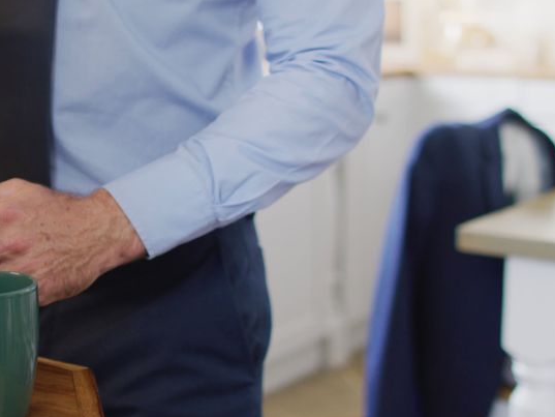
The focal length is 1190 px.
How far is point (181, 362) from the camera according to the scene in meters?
1.10

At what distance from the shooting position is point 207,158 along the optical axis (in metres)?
0.99

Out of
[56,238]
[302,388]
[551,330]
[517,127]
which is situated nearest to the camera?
[56,238]

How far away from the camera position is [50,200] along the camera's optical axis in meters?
0.91

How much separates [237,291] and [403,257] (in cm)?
100

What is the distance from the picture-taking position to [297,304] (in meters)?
3.39

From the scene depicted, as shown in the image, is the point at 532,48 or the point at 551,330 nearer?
the point at 551,330

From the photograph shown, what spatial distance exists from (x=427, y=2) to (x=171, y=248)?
3.86 m

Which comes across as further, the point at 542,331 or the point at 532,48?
the point at 532,48

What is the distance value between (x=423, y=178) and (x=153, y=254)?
48.1 inches

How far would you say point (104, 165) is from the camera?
1130 mm

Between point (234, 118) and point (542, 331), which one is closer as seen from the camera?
point (234, 118)

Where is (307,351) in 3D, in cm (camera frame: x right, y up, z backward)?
(9, -41, -350)

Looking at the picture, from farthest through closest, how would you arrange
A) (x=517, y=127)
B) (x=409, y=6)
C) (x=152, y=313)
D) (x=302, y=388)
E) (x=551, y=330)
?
(x=409, y=6), (x=302, y=388), (x=517, y=127), (x=551, y=330), (x=152, y=313)

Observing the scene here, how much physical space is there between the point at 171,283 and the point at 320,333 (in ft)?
7.96

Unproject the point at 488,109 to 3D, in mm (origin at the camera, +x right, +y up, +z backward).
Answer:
(709, 336, -4102)

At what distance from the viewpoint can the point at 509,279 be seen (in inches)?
77.0

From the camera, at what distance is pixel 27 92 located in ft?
3.60

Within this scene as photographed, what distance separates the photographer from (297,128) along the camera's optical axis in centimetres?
101

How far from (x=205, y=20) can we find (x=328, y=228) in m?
2.38

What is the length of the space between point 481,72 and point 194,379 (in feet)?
10.3

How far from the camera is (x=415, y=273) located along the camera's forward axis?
7.02ft

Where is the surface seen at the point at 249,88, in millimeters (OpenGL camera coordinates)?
(-28, 122, -1211)
